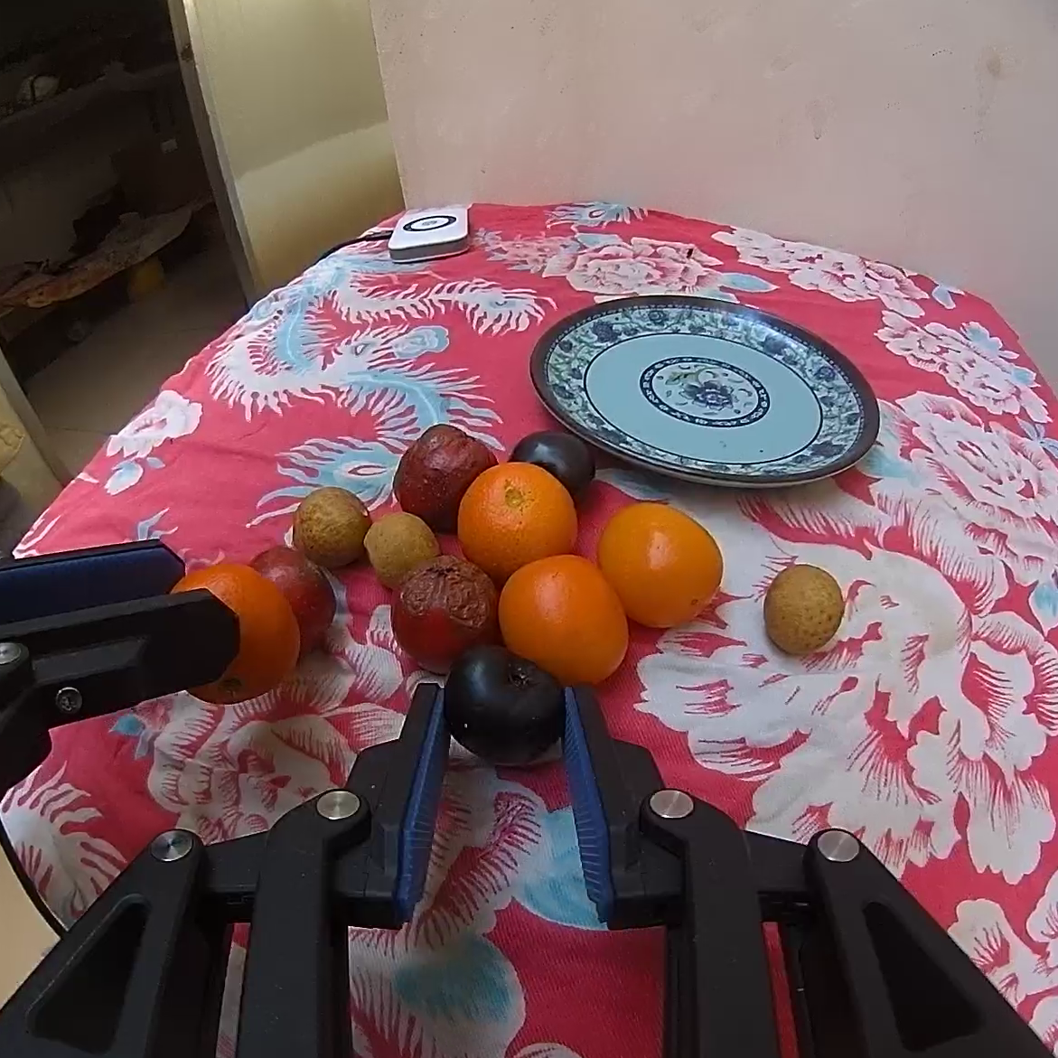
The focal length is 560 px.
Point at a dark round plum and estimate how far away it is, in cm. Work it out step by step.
Position in the image: (504, 709)
Opposite edges: (478, 756), (528, 660)
Size in the image = √((528 - 478)² + (756 - 660)²) = 108 px
Real size ≈ 2.3 cm
Depth = focal length × real size / size in the image = 560 × 2.3 / 108 = 11.9 cm
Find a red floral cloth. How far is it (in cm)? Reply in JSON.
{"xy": [911, 717], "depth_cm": 12.2}
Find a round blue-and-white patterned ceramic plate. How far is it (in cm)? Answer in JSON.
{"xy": [710, 391], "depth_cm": 21.7}
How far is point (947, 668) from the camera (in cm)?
12.9
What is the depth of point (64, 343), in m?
1.937
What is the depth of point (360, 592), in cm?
16.7
